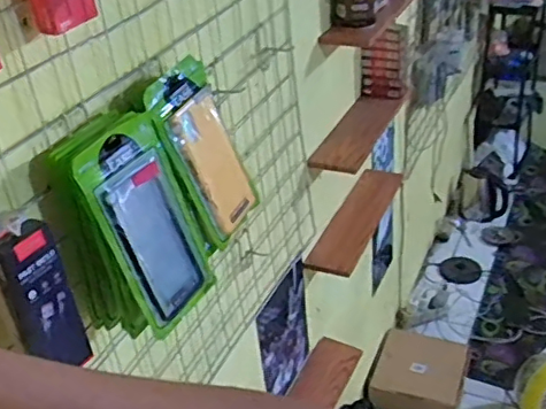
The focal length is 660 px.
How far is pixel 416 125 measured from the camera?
1.99 meters

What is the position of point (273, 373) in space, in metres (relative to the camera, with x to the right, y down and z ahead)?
(0.000, 0.340, 1.321)

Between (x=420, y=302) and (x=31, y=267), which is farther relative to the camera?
(x=420, y=302)

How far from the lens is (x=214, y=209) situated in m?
0.77

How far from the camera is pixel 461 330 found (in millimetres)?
2382

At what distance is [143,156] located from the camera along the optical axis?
26.03 inches

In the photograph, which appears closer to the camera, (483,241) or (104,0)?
(104,0)

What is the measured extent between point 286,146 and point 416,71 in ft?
3.22

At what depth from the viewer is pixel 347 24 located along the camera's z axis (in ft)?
4.29

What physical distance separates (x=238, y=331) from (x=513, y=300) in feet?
5.34

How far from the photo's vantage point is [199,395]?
35.8 cm

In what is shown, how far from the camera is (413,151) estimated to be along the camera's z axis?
2.05 meters

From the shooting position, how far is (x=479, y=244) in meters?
2.77

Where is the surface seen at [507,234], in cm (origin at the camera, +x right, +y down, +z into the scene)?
(98.6, 12.8, 280.9)

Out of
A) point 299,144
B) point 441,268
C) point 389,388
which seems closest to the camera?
point 299,144

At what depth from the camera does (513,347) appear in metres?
2.29

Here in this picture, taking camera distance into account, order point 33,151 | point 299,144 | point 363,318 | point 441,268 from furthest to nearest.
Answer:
point 441,268
point 363,318
point 299,144
point 33,151

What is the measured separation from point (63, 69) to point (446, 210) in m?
2.44

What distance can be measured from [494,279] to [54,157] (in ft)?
7.24

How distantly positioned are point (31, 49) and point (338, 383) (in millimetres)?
1067

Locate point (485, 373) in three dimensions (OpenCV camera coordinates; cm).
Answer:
(66.8, 53.3, 209.5)

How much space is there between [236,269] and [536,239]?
6.817 feet
